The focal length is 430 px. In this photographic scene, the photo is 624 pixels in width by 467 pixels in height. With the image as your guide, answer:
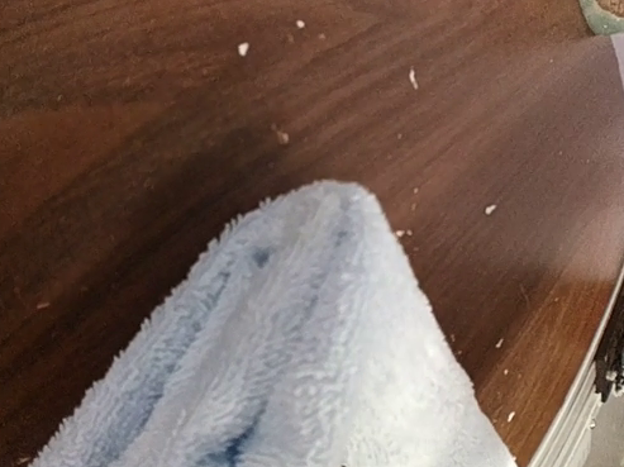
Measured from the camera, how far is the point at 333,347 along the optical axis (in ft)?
0.256

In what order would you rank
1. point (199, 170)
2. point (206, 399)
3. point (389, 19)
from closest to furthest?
point (206, 399) → point (199, 170) → point (389, 19)

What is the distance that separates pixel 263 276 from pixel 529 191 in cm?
16.9

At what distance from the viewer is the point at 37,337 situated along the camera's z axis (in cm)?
7.4

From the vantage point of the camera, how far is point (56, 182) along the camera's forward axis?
0.077 meters

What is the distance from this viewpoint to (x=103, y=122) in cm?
8.2

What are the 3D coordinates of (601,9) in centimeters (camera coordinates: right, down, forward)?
(24.2, -19.4, 26.9)

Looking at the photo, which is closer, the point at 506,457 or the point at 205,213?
the point at 205,213

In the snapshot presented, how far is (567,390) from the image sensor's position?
26.1 cm

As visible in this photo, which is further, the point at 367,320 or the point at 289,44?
the point at 289,44

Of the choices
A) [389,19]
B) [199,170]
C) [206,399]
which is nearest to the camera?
[206,399]

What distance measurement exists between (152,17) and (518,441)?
10.46 inches

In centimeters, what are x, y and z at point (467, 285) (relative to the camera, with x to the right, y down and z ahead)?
(6.3, 2.1, 16.4)

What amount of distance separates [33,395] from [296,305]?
0.198 feet

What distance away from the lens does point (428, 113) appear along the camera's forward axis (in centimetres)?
14.7

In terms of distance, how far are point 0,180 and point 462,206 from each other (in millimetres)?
152

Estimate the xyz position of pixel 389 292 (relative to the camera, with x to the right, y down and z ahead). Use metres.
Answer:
(0.017, 0.013, 0.093)

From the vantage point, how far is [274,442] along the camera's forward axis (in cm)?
6.9

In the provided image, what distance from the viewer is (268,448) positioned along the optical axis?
0.069m

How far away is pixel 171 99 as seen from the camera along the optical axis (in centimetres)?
9.2

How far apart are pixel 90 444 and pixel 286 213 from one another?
0.066 metres

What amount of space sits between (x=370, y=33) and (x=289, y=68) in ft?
0.123
